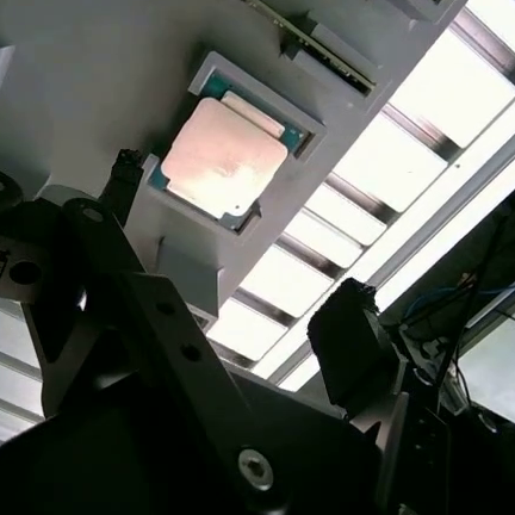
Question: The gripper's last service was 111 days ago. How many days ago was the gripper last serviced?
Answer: The gripper was last serviced 111 days ago.

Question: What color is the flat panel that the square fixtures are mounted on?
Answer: Grey

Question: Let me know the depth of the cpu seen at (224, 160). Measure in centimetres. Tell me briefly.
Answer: Roughly 19.8 cm from the viewpoint.

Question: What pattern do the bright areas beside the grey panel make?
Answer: They form a row of bright white panels separated by darker bars.

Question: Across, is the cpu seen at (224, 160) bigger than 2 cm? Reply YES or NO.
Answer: YES

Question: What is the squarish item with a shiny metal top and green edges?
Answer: A computer processor (CPU)

